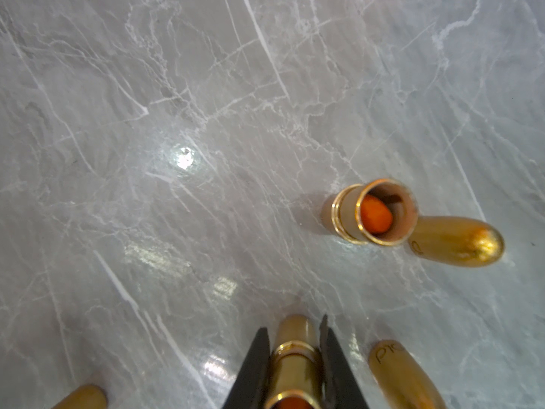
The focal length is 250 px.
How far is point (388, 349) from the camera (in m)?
0.111
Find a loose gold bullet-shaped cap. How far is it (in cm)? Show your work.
Pixel: (406, 382)
Endpoints: (387, 400), (428, 376)
Apparent span = √((428 - 387)² + (400 - 376)²) = 48 px
Physical span ≈ 1.8 cm
Depth = focal length · physical span / apparent span = 250 · 1.8 / 48 = 9.4 cm
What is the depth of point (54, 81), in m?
0.124
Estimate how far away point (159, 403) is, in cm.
11.4
